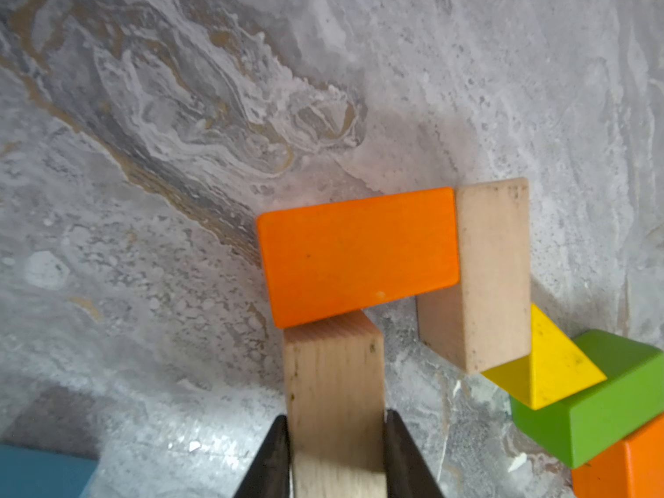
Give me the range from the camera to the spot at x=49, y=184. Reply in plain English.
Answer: Looks like 3.3 inches.
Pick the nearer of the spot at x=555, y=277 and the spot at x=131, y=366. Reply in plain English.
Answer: It's the spot at x=131, y=366.
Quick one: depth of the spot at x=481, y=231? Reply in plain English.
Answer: Roughly 3.6 inches from the viewpoint.
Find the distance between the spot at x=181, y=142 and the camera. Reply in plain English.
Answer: Somewhere near 3.6 inches.
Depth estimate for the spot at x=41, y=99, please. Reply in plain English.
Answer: 3.2 inches.
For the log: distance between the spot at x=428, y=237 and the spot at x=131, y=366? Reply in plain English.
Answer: 3.9 inches
